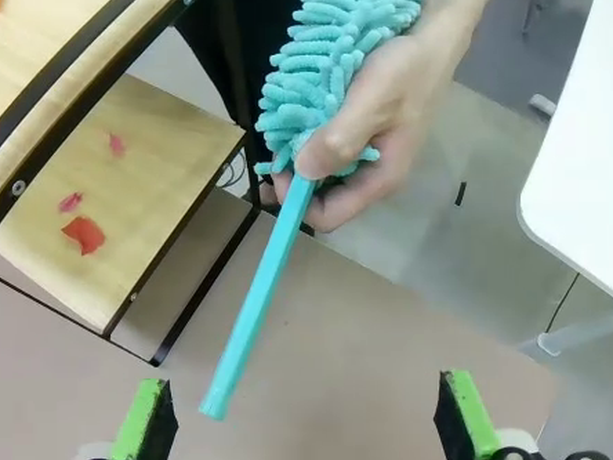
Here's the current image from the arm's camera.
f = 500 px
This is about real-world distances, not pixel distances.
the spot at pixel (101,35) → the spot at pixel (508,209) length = 56.3 inches
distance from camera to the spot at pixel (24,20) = 10.0 inches
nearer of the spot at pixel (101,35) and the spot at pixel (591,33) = The spot at pixel (101,35)
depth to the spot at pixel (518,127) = 61.4 inches
